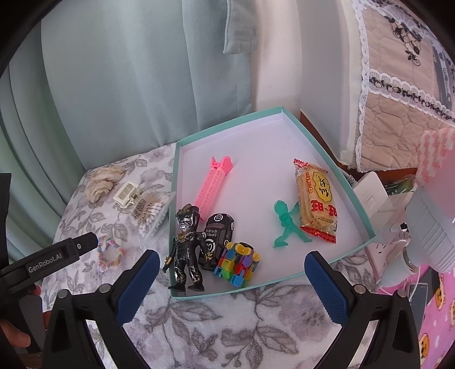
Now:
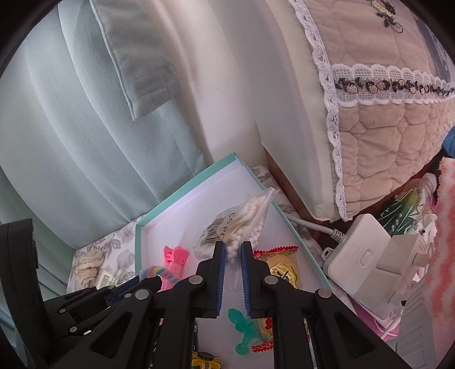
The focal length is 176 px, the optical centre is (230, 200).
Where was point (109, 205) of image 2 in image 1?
[150, 124]
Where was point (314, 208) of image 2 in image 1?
[339, 152]
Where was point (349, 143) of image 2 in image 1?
[369, 115]
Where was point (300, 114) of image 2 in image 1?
[345, 88]
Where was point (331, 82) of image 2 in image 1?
[367, 77]
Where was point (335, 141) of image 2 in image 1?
[362, 110]
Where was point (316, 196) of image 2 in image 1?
[343, 144]
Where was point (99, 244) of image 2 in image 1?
[120, 164]
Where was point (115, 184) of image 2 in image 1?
[167, 104]
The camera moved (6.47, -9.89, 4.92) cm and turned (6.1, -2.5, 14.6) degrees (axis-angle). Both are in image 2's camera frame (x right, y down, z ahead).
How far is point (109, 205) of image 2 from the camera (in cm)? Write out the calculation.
In image 1: (150, 124)
Lens distortion: too large to triangulate
Depth by eye ≈ 32.3 cm
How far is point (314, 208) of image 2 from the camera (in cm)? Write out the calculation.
In image 1: (339, 152)
Lens distortion: too large to triangulate
Depth by eye ≈ 17.7 cm
